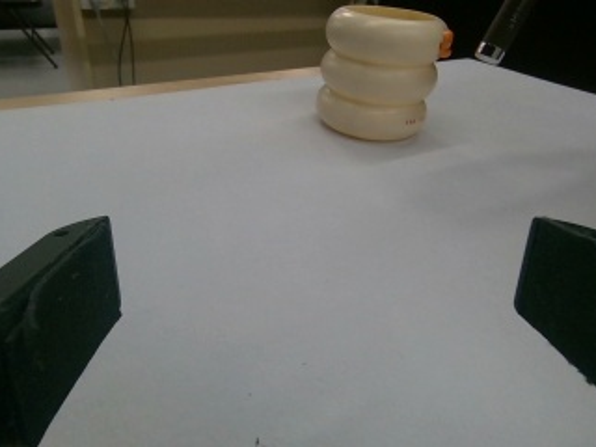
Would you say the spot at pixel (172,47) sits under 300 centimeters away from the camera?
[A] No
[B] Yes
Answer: [B]
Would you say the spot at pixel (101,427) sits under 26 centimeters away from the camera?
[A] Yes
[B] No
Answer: [A]
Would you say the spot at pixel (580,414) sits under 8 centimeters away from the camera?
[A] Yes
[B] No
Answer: [B]
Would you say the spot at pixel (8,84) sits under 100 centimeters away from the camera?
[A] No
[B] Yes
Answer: [A]
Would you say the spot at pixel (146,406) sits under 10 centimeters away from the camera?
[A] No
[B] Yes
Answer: [A]
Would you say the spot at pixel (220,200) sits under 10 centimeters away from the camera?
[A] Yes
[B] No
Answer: [B]
